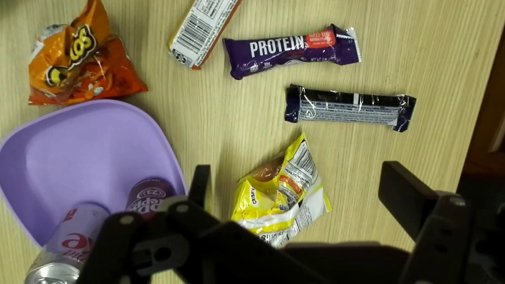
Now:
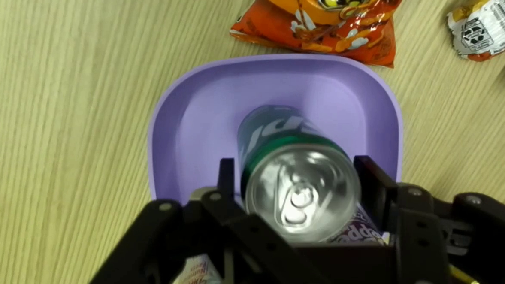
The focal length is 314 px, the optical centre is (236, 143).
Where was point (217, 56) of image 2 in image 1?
[31, 118]
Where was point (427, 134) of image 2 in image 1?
[197, 122]
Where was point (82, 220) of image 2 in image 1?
out of view
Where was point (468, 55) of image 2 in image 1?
[190, 68]
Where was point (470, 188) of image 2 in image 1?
[246, 146]
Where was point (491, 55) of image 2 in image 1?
[198, 66]
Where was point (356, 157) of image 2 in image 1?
moved
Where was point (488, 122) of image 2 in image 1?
[234, 102]
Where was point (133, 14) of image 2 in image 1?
out of view
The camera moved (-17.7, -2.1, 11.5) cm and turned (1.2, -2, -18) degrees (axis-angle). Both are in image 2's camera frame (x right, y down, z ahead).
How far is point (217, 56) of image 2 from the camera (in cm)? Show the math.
Same point in image 1: (31, 118)
Lens distortion: small
Corrected for the turn = (31, 118) rotated by (-1.2, 2, 18) degrees = (63, 66)
Parallax in x = 63 - 217 = -154 px
Pixels from centre = 63 - 236 = -173 px
Depth = (focal length × move right - pixels from centre × move ahead) / parallax = (314 × (-17.7) - (-173) × 11.5) / (-154) = (-5557.8 - (-1989.5)) / (-154) = -3568.3 / (-154) = 23.2 cm
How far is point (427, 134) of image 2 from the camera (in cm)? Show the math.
Same point in image 1: (197, 122)
Lens distortion: small
Corrected for the turn = (197, 122) rotated by (-1.2, 2, 18) degrees = (215, 119)
Parallax in x = 215 - 427 = -212 px
Pixels from centre = 215 - 236 = -21 px
Depth = (focal length × move right - pixels from centre × move ahead) / parallax = (314 × (-17.7) - (-21) × 11.5) / (-212) = (-5557.8 - (-241.5)) / (-212) = -5316.3 / (-212) = 25.1 cm
